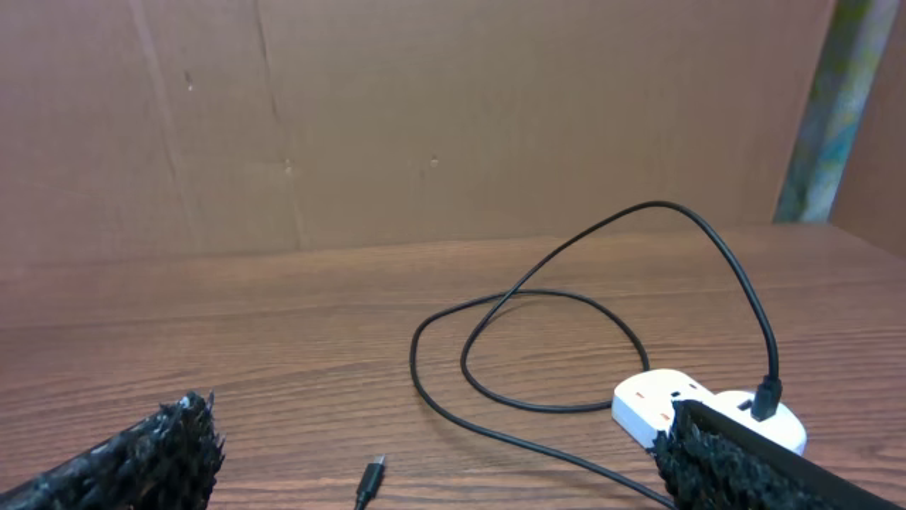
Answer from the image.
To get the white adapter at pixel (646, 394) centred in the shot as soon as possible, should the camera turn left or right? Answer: right
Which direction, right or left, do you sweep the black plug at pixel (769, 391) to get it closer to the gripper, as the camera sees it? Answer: left
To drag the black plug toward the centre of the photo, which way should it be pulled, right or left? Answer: left
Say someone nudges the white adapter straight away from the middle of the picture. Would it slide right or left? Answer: right
